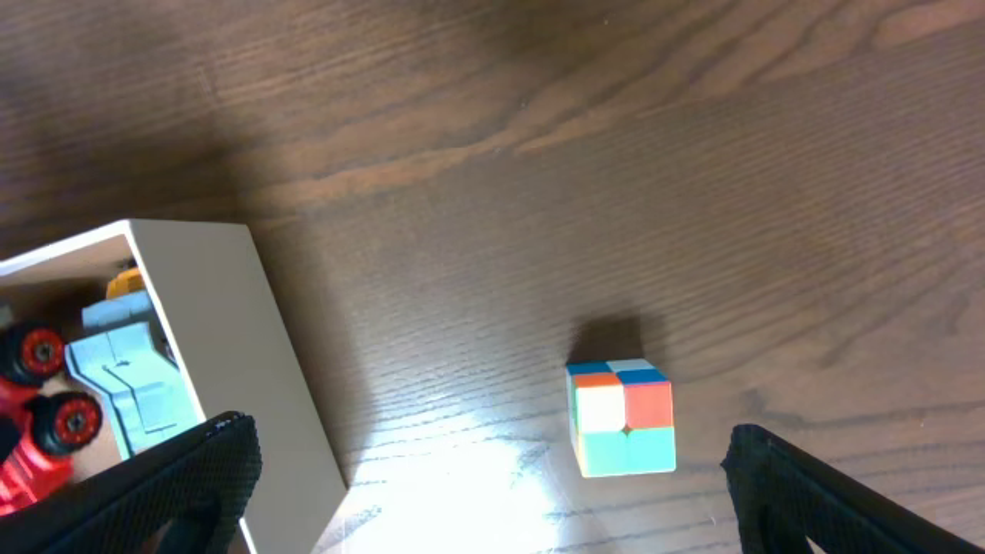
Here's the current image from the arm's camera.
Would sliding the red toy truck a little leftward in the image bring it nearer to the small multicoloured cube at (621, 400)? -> no
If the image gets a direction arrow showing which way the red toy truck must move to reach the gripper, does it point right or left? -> right
